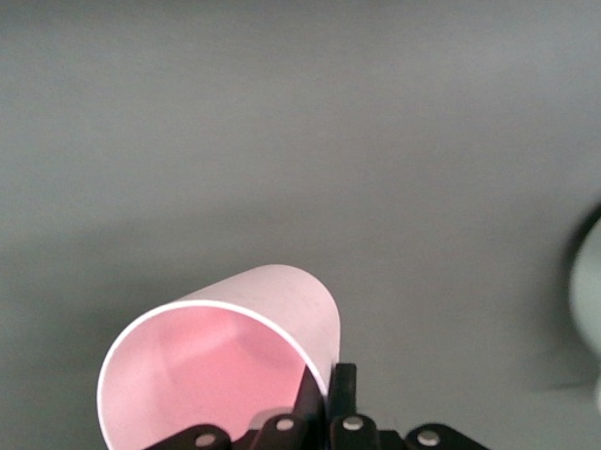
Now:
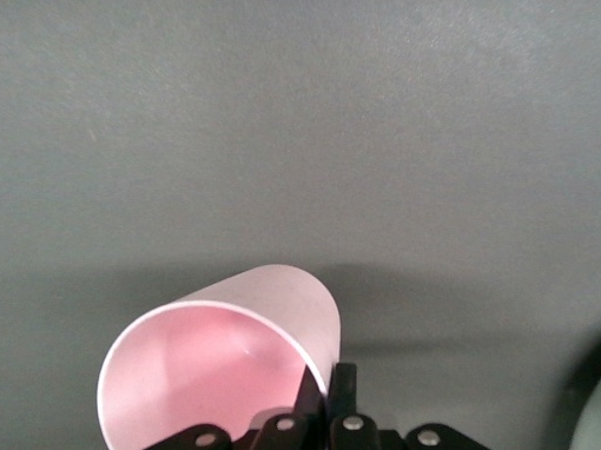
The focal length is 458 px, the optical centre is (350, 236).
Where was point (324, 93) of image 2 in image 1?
[437, 105]
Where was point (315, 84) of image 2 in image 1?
[432, 101]
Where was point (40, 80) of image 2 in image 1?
[294, 113]
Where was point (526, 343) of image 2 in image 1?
[544, 223]
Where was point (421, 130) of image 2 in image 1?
[487, 119]
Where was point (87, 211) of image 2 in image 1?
[319, 176]
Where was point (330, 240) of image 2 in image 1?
[442, 179]
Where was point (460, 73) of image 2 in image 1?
[506, 88]
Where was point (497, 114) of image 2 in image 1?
[526, 107]
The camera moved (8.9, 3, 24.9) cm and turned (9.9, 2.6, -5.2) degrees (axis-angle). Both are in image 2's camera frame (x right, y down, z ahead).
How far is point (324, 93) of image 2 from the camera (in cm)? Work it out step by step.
Same point in image 1: (437, 105)
Lens distortion: small
Without the rotation = (437, 105) rotated by (-9.9, -2.6, 5.2) degrees = (421, 195)
Parallax in y = 195 - 93 = 102 px
Pixels from centre = 195 - 236 = -41 px
Depth = (focal length * move down - pixels from centre * move ahead) / parallax = (458 * 3 - (-41) * 24.9) / 102 = (1374 - (-1020.9)) / 102 = 2394.9 / 102 = 23.5 cm
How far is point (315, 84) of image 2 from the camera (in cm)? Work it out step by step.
Same point in image 1: (432, 101)
Lens distortion: small
Without the rotation = (432, 101) rotated by (-9.9, -2.6, 5.2) degrees = (416, 191)
Parallax in y = 191 - 84 = 107 px
Pixels from centre = 191 - 236 = -45 px
Depth = (focal length * move down - pixels from centre * move ahead) / parallax = (458 * 3 - (-45) * 24.9) / 107 = (1374 - (-1120.5)) / 107 = 2494.5 / 107 = 23.3 cm
